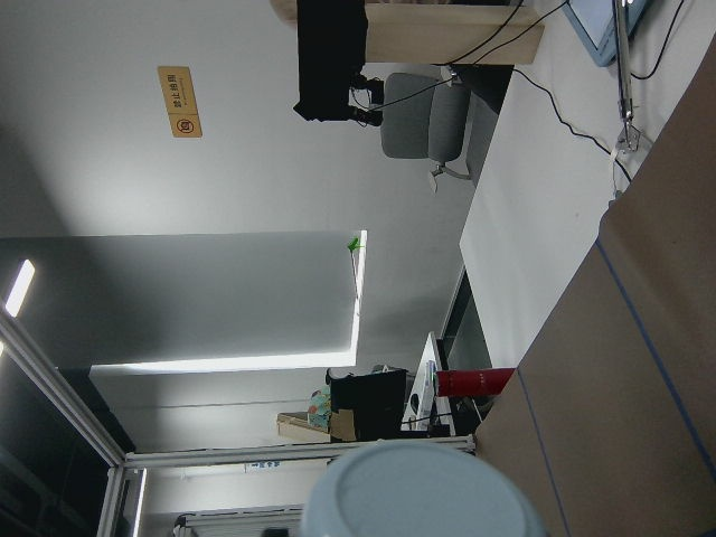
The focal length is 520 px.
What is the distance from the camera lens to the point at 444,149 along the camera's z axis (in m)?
2.62

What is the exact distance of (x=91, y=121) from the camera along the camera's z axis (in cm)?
265.1

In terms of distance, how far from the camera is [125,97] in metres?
2.57

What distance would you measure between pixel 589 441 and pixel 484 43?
2.806 feet

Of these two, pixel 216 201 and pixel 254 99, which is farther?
pixel 216 201

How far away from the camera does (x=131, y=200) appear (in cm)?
305.1

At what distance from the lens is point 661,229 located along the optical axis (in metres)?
0.64

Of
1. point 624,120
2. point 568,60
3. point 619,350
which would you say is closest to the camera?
point 619,350

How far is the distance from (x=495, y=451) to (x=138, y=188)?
254.2 cm

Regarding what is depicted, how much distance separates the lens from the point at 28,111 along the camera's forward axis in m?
2.58

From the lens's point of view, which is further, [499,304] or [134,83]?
[134,83]

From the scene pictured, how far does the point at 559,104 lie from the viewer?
108.3 cm

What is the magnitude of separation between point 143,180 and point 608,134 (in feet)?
8.67

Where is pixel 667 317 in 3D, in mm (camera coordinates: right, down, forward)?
(378, 62, 634)

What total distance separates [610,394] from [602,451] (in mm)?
96

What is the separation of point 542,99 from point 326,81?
1.614 ft

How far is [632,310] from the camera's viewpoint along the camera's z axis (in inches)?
27.63

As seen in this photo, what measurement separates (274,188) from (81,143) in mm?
1049

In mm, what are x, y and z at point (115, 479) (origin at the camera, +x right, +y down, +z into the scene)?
(-589, 515, 1249)

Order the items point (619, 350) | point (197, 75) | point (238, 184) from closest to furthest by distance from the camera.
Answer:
point (619, 350) < point (197, 75) < point (238, 184)

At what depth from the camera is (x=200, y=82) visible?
8.362 feet

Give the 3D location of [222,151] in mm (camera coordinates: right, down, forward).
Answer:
(-759, -637, 2860)

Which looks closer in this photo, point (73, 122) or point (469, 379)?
point (469, 379)
